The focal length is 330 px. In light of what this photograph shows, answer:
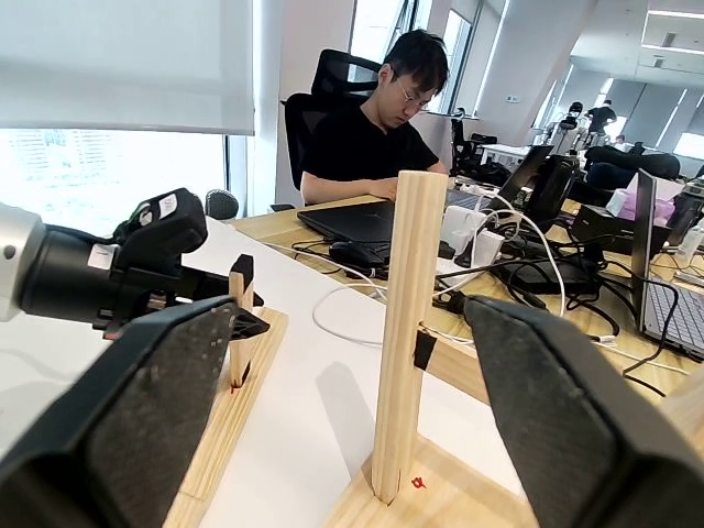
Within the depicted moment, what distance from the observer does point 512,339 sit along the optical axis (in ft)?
0.248

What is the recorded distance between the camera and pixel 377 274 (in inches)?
22.80

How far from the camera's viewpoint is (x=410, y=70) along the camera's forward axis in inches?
39.55

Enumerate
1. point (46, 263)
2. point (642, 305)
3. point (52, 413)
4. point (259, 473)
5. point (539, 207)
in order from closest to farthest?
point (52, 413) → point (46, 263) → point (259, 473) → point (642, 305) → point (539, 207)

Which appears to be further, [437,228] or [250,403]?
[250,403]

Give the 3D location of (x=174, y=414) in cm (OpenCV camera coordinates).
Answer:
(-3.7, 2.7, 6.9)

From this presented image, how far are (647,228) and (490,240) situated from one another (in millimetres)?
240

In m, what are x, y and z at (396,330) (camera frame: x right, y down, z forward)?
(0.028, 0.029, 0.203)

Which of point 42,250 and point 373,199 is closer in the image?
point 42,250

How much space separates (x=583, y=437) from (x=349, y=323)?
390 millimetres

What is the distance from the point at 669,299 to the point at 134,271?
34.97 inches

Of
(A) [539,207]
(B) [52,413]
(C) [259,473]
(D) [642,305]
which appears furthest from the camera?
(A) [539,207]

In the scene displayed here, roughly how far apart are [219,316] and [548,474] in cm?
8.1

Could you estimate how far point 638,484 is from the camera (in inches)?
1.78

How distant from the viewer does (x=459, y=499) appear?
0.773 feet

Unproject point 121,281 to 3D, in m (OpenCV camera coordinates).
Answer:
(-0.134, -0.001, 0.195)

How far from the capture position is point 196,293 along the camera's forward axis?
10.30 inches

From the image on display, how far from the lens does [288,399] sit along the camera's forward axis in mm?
319

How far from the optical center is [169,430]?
2.68 inches

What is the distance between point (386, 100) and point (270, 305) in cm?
91.0

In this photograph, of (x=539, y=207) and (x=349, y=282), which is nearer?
(x=349, y=282)

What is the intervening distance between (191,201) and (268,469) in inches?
8.07

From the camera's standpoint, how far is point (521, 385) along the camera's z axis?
0.235ft
